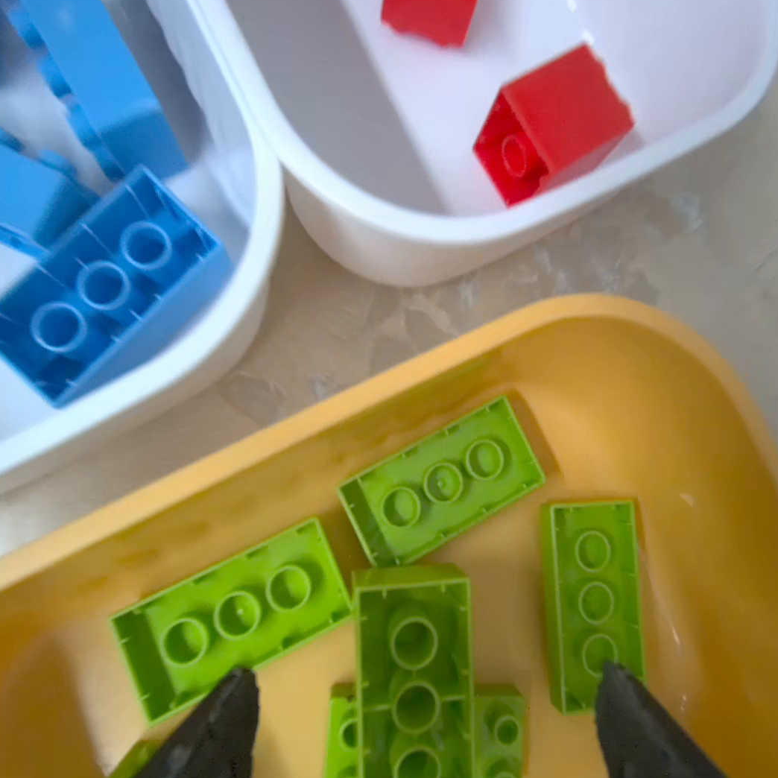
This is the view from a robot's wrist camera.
In a coordinate system for this image where y increases upward, would the blue brick at pixel <134, 270> get a lower y value than the blue lego at pixel <55, 9>?
[a] no
[b] yes
=> b
Is it untrue that the blue lego at pixel <55, 9> is not left of the green brick at pixel <467, 472>?
[a] yes
[b] no
=> a
If only the blue brick at pixel <134, 270> can be moved, which way, right or left, should it go in the camera image to line up with the gripper?
[a] left
[b] right
=> b
If a person has spotted the red lego at pixel <557, 124>, is looking rightward in the picture the right advice for finding the blue brick at pixel <134, 270>?
[a] yes
[b] no
=> b
After rotating the image 360 degrees, does the blue lego at pixel <55, 9> appear to the left of the green brick at pixel <467, 472>?
[a] no
[b] yes
=> b
